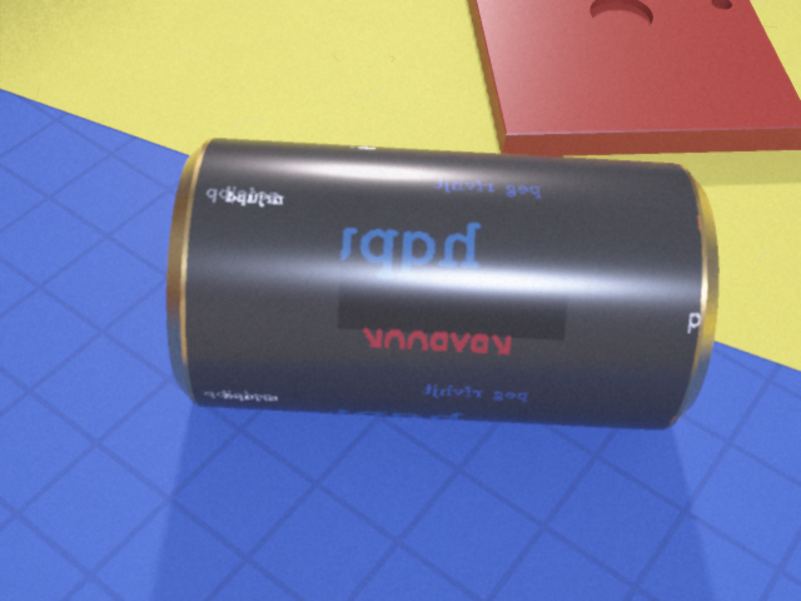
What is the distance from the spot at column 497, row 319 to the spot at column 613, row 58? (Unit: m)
0.166
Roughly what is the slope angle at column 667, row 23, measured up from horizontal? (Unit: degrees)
0
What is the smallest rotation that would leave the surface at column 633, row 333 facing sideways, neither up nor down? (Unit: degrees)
36
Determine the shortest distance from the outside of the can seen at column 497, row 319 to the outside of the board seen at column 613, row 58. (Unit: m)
0.054
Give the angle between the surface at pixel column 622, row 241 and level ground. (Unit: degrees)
22
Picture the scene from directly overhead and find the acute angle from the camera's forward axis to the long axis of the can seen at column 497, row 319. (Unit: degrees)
89
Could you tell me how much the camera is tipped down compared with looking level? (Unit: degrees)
50
